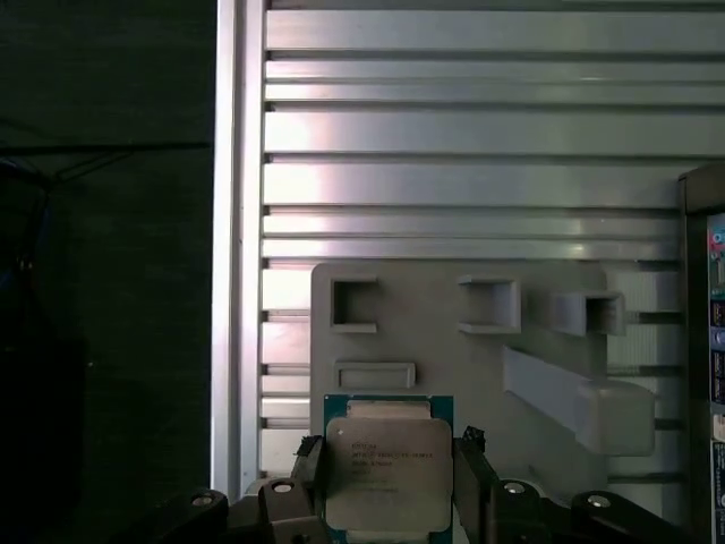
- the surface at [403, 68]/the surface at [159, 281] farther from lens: the surface at [159, 281]
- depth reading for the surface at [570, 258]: 0.34 metres
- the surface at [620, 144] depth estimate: 0.33 metres
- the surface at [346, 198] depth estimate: 0.34 metres
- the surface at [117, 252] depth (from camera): 1.18 metres
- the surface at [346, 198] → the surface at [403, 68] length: 0.11 metres
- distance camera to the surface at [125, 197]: 1.18 metres
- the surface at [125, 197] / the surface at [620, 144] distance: 1.18 metres
